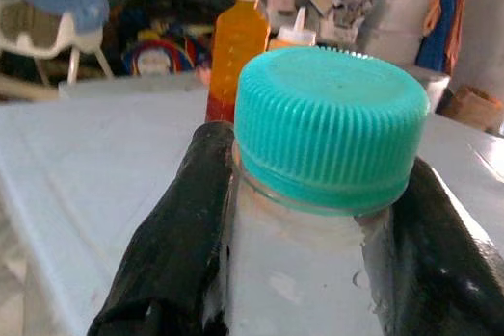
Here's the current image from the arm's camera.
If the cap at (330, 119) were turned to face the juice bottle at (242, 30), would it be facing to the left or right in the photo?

left

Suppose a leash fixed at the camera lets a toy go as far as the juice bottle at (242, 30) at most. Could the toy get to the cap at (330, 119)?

yes

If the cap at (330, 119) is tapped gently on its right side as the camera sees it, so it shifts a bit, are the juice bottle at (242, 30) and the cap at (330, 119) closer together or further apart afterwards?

closer together

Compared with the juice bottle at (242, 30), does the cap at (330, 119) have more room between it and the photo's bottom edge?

no

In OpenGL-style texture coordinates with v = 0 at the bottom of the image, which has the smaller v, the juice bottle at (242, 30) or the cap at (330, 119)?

the cap

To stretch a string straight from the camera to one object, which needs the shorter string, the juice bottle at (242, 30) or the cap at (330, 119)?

the cap

